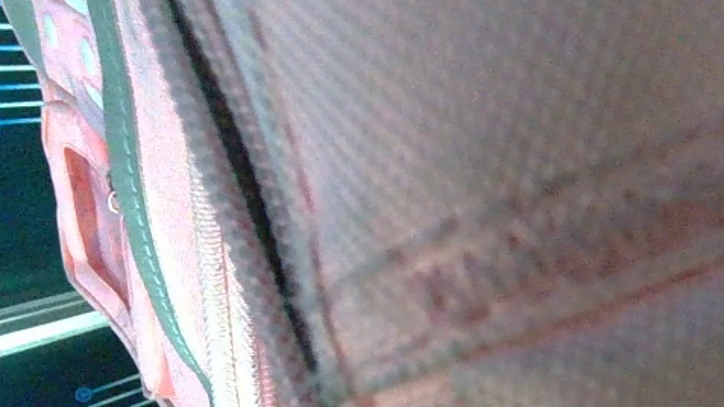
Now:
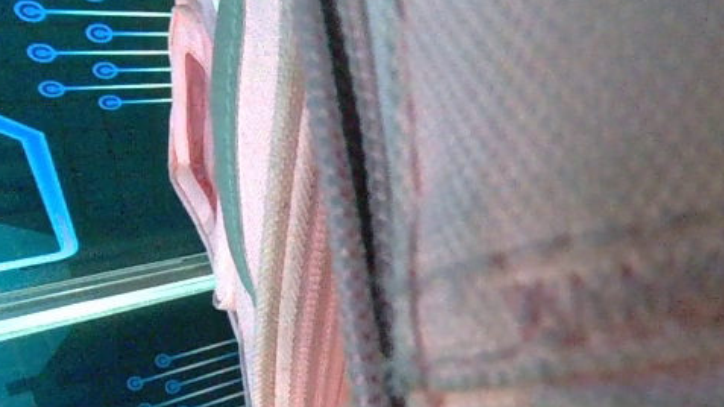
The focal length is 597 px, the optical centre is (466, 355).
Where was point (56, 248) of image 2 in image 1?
out of view
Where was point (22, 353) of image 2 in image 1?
out of view
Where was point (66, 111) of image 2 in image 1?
out of view
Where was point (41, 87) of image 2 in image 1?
out of view
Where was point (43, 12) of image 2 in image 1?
out of view
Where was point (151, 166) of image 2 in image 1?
[45, 191]
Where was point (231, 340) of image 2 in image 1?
hidden
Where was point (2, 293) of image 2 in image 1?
out of view
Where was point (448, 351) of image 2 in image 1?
moved
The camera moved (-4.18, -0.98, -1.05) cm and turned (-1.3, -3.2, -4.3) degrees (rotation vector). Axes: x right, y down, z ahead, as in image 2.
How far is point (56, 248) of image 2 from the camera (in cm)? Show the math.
Match in image 1: out of view, so can't triangulate
Depth ~ 64.6 cm
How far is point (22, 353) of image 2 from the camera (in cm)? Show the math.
Match in image 1: out of view, so can't triangulate
Depth ~ 69.6 cm
